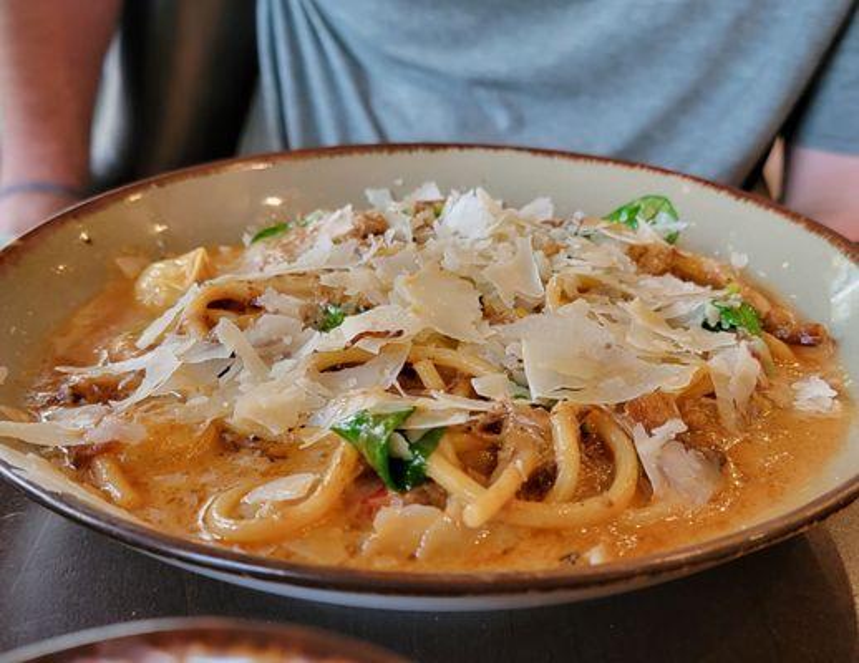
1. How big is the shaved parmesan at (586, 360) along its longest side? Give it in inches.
About 2.0 inches.
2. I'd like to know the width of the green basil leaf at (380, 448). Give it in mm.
About 24 millimeters.
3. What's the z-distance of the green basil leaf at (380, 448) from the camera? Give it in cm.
About 34.8 centimeters.
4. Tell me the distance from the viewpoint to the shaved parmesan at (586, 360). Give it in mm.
About 371 millimeters.
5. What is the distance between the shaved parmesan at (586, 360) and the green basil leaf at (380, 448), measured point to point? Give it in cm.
About 6.3 centimeters.
